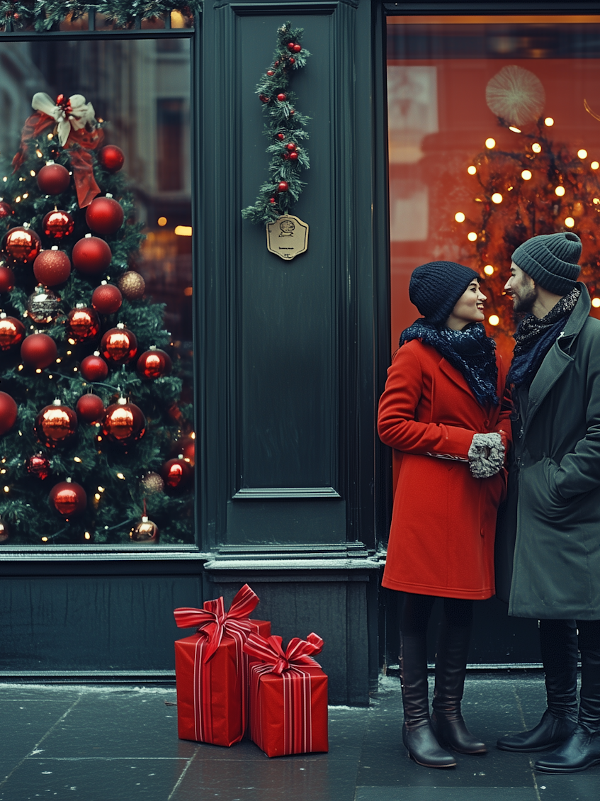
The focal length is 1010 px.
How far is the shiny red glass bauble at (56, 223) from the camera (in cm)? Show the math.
Edges: (42, 223), (74, 223)
Actual span ≈ 17.7 cm
Apparent span = 74 − 42 = 32 px
Depth = focal length × actual span ÷ apparent span = 1010 × 17.7 ÷ 32 = 558.7 cm
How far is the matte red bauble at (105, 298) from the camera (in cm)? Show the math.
Edges: (104, 281), (104, 314)
Actual span ≈ 18.3 cm
Apparent span = 314 − 281 = 33 px
Depth = focal length × actual span ÷ apparent span = 1010 × 18.3 ÷ 33 = 560.1 cm
